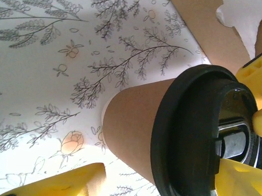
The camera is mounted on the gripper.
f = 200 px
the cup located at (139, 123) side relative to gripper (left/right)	left
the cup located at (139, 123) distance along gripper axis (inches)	1
